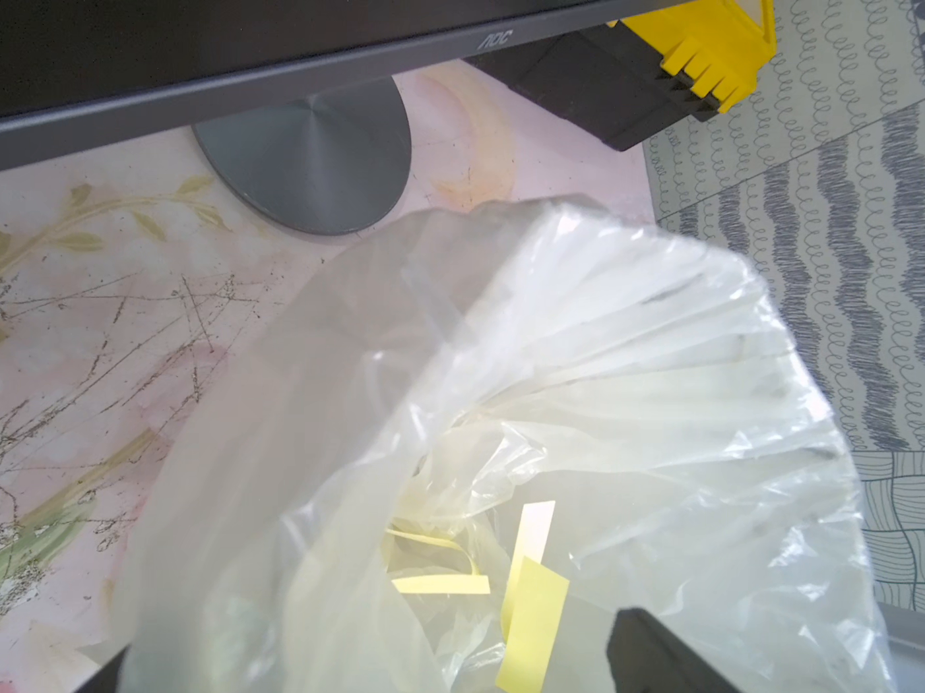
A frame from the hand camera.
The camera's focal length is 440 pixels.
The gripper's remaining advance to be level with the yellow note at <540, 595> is 91 millimeters.
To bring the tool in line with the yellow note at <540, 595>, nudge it right.
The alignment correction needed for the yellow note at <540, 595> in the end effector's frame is 67 millimeters right and 97 millimeters down.
